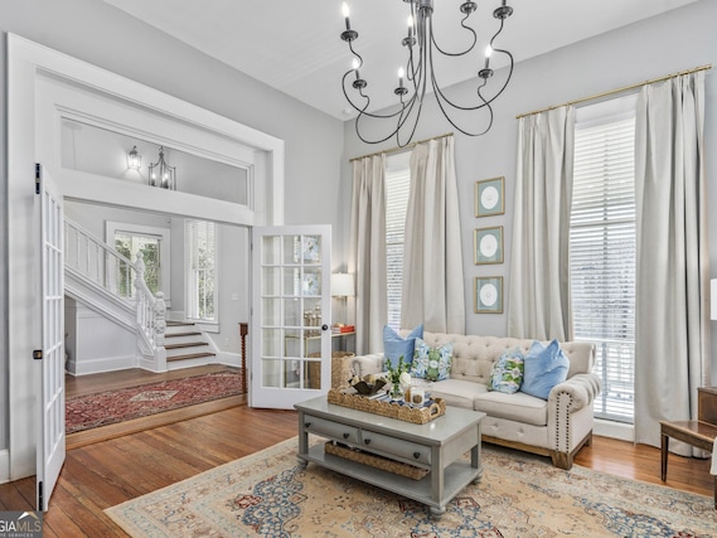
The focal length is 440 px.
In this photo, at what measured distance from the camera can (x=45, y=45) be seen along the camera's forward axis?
3.18 metres

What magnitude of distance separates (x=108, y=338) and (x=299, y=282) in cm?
393

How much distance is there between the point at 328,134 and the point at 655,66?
354 centimetres

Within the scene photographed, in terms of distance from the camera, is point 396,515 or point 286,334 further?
point 286,334

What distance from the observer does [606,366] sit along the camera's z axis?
390 centimetres

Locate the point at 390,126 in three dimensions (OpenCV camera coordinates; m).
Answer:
(0.39, -1.76, 5.39)

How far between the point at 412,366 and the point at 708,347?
237 centimetres

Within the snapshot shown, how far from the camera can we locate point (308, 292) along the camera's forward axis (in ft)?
15.7

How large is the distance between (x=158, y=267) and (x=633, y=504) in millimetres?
8632

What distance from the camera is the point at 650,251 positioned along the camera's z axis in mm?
3513

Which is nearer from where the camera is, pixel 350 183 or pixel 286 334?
pixel 286 334

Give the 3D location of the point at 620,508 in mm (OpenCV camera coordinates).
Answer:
(1540, 1407, 2532)

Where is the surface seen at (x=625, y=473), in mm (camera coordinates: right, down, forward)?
(1877, 1435, 3029)

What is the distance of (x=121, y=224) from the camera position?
8354 millimetres

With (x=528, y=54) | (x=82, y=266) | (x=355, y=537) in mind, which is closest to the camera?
(x=355, y=537)

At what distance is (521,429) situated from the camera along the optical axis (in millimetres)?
3252

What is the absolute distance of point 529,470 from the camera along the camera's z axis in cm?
306

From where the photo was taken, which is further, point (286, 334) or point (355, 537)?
point (286, 334)

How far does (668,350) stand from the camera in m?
3.42

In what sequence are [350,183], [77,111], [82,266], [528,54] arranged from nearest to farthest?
[77,111]
[528,54]
[350,183]
[82,266]

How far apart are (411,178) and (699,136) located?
2676mm

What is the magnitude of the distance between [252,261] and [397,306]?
1837 millimetres

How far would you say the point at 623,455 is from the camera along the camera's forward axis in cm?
335
